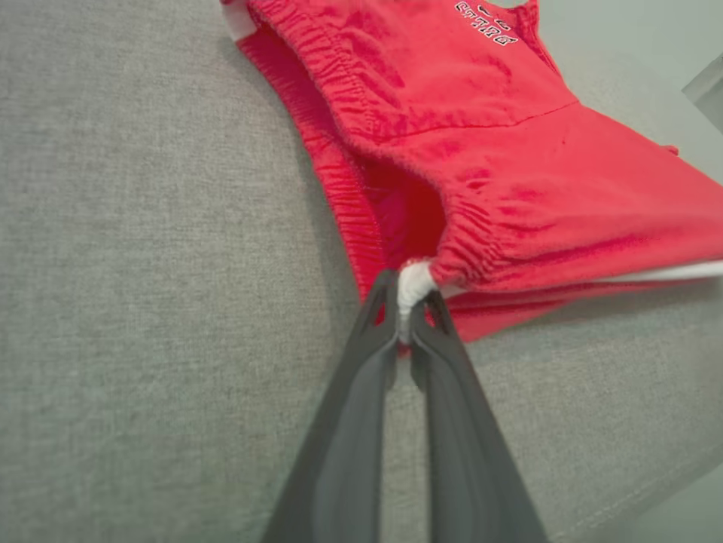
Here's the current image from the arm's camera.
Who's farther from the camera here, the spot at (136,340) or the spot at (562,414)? spot at (562,414)
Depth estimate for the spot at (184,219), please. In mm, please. 133
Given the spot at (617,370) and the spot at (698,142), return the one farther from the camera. spot at (698,142)
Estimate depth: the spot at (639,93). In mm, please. 358
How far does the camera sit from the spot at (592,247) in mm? 148
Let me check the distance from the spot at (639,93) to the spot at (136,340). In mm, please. 485
